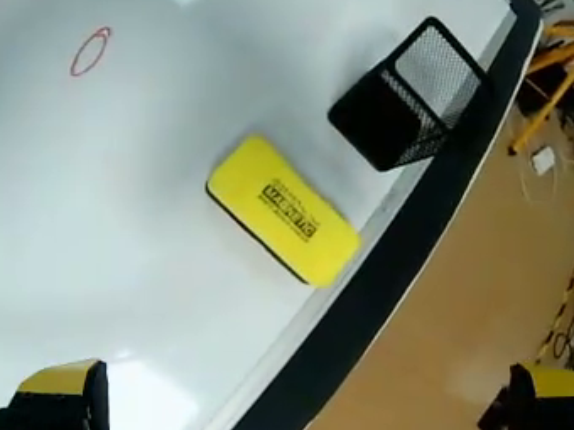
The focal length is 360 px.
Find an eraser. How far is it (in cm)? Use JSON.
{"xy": [281, 209], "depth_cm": 23.8}
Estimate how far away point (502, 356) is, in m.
1.401
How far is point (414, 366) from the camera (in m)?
1.214
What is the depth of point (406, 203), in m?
0.311
